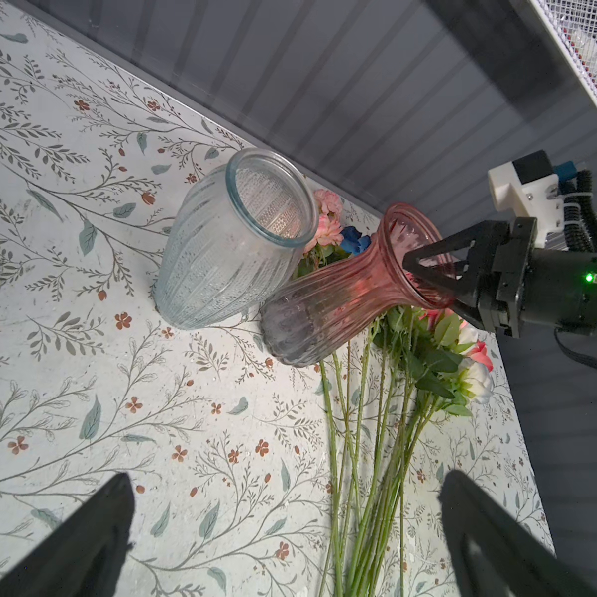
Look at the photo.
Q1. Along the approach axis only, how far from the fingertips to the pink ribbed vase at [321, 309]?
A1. ~257 mm.

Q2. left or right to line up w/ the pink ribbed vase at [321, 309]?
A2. Right.

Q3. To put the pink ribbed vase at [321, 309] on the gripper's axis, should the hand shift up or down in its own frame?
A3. Down.

